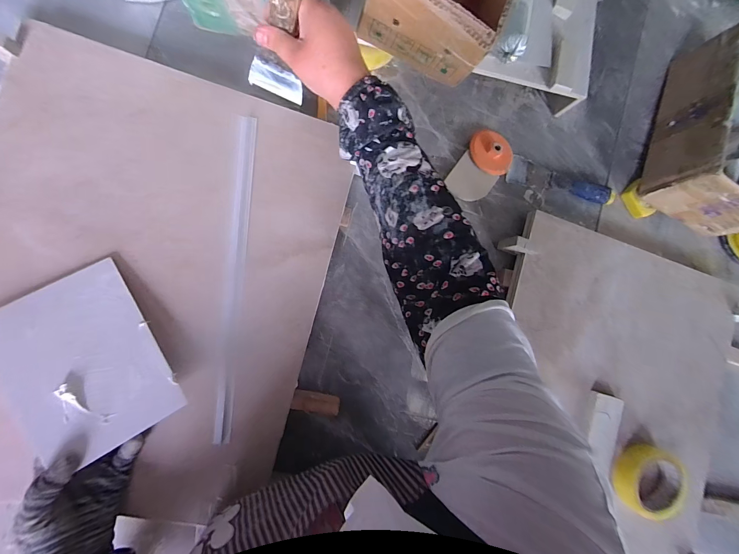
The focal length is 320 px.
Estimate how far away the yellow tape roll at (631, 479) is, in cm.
51.2
